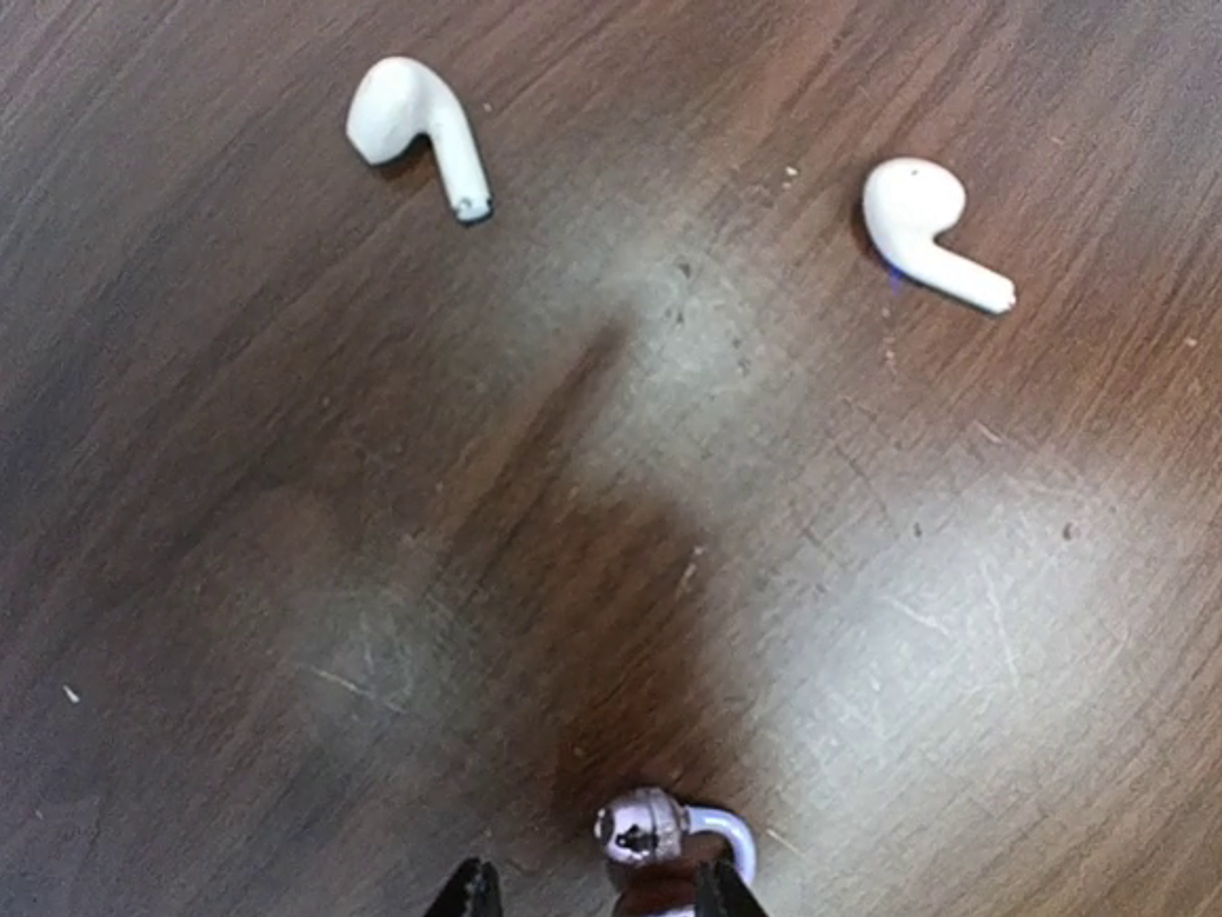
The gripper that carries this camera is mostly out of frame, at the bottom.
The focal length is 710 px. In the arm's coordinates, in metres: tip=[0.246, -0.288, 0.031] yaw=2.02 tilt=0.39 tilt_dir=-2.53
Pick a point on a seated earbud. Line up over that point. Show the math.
Seated earbud: pixel (643, 827)
Going straight down, the gripper lands at: (604, 835)
Offset right in the picture ≈ 0.006 m
Offset up in the picture ≈ 0.003 m
Picture right, in the arm's axes = (cos(yaw), sin(yaw)) = (cos(2.02), sin(2.02)) = (-0.434, 0.901)
Picture up, in the arm's axes = (-sin(yaw), cos(yaw)) = (-0.901, -0.434)
Move = offset right · picture right + offset up · picture up = 0.006 · (-0.434, 0.901) + 0.003 · (-0.901, -0.434) = (-0.005, 0.004) m
Goal = tip + move = (0.246, -0.288) + (-0.005, 0.004) = (0.241, -0.284) m
Distance to move = √((-0.005)² + 0.004²) = 0.006 m
Lined up to begin with (within 0.02 m)? 0.006 < 0.02, so yes
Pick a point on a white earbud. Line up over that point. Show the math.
White earbud: pixel (405, 100)
Going straight down, the gripper lands at: (604, 835)
Offset right in the picture ≈ -0.032 m
Offset up in the picture ≈ 0.122 m
Picture right, in the arm's axes = (cos(yaw), sin(yaw)) = (cos(2.02), sin(2.02)) = (-0.434, 0.901)
Picture up, in the arm's axes = (-sin(yaw), cos(yaw)) = (-0.901, -0.434)
Move = offset right · picture right + offset up · picture up = -0.032 · (-0.434, 0.901) + 0.122 · (-0.901, -0.434) = (-0.096, -0.082) m
Goal = tip + move = (0.246, -0.288) + (-0.096, -0.082) = (0.150, -0.370) m
Distance to move = √((-0.096)² + (-0.082)²) = 0.126 m
Lined up to begin with (within 0.02 m)? 0.126 ≥ 0.02, so no
